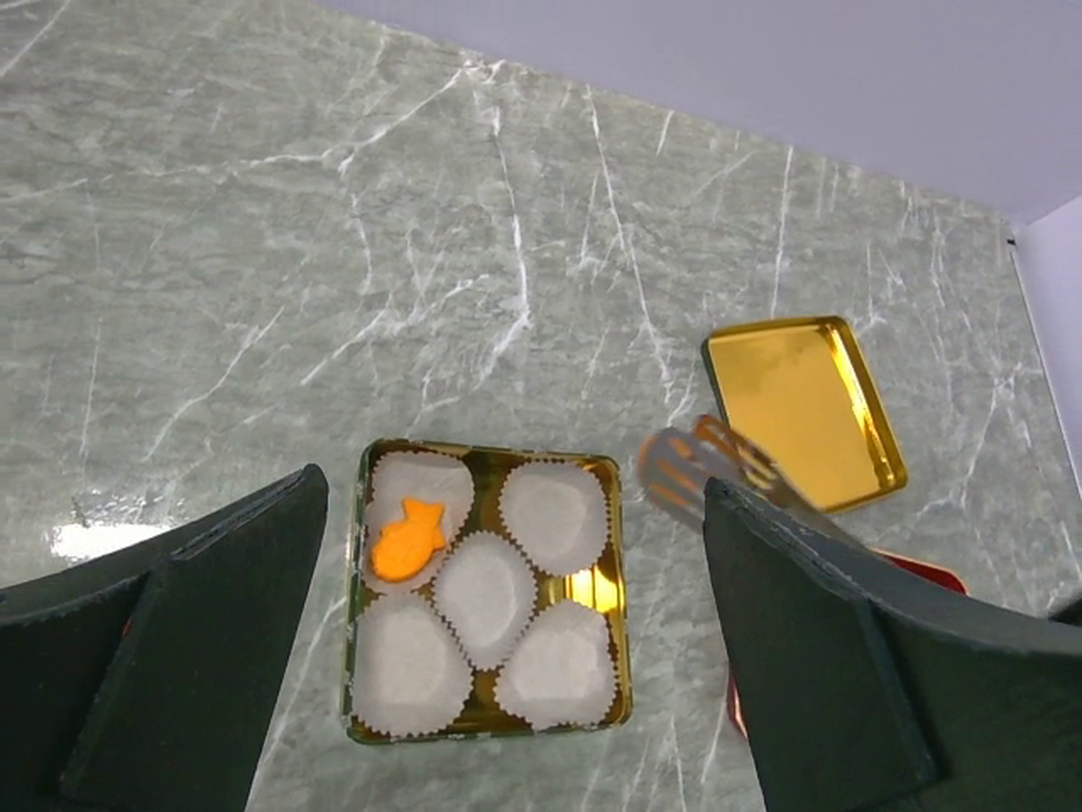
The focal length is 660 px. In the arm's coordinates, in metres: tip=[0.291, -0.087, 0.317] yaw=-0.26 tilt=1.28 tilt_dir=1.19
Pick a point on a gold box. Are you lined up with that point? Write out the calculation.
Gold box: at (592, 592)
Going straight down, the gripper lands at: (358, 598)
Offset right in the picture ≈ 0.154 m
Offset up in the picture ≈ 0.012 m
Picture right, in the arm's axes = (cos(yaw), sin(yaw)) = (cos(-0.26), sin(-0.26)) = (0.966, -0.257)
Picture up, in the arm's axes = (-sin(yaw), cos(yaw)) = (0.257, 0.966)
Move = offset right · picture right + offset up · picture up = 0.154 · (0.966, -0.257) + 0.012 · (0.257, 0.966) = (0.152, -0.028) m
Goal = tip + move = (0.291, -0.087) + (0.152, -0.028) = (0.443, -0.115) m
Length of the move = √(0.152² + (-0.028)²) = 0.155 m
Lined up (within 0.02 m)? 0.155 ≥ 0.02, so no
